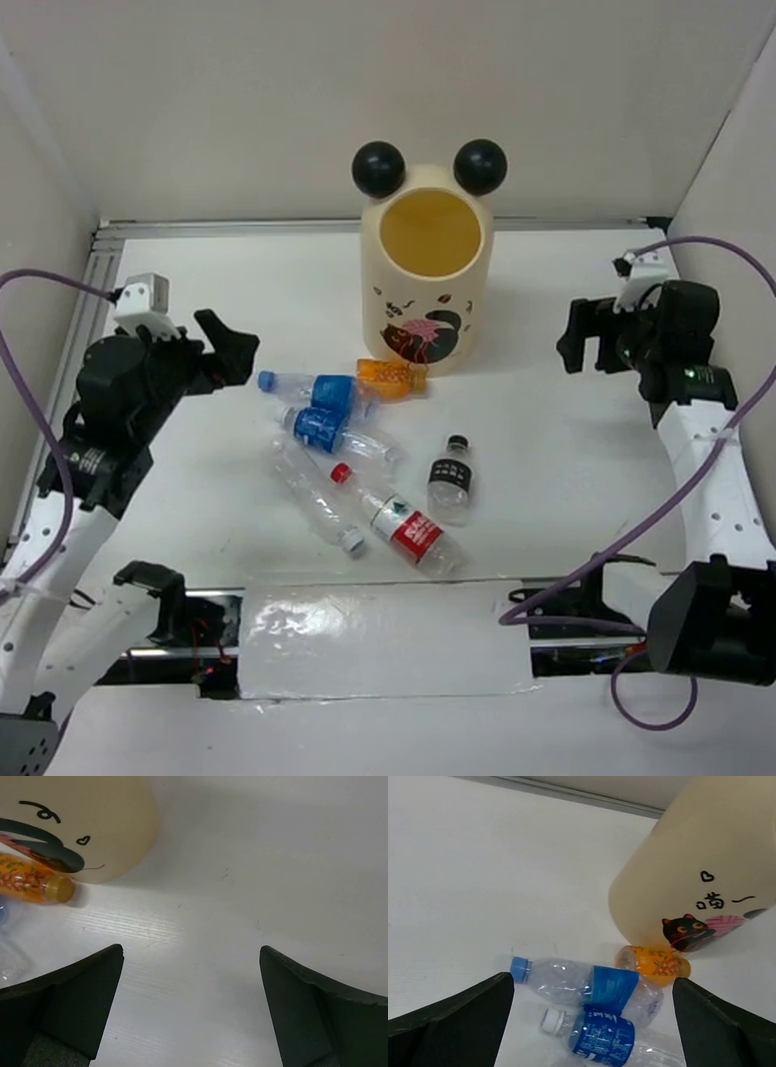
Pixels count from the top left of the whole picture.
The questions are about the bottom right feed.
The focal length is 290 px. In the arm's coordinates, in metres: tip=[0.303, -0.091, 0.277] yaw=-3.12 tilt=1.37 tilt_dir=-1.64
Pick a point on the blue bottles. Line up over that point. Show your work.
Blue bottles: at (603, 1011)
Going straight down, the gripper lands at: (513, 1049)
Gap right in the picture ≈ 0.104 m
Gap up in the picture ≈ 0.049 m
Picture right, in the arm's axes = (cos(yaw), sin(yaw)) = (cos(-3.12), sin(-3.12)) = (-1.000, -0.022)
Picture up, in the arm's axes = (-sin(yaw), cos(yaw)) = (0.022, -1.000)
Move = gap right × picture right + gap up × picture up = 0.104 × (-1.000, -0.022) + 0.049 × (0.022, -1.000) = (-0.103, -0.051) m
Goal = tip + move = (0.303, -0.091) + (-0.103, -0.051) = (0.200, -0.142) m
Length of the move = √((-0.103)² + (-0.051)²) = 0.115 m
Lined up before the move (within 0.02 m)? 0.115 ≥ 0.02, so no
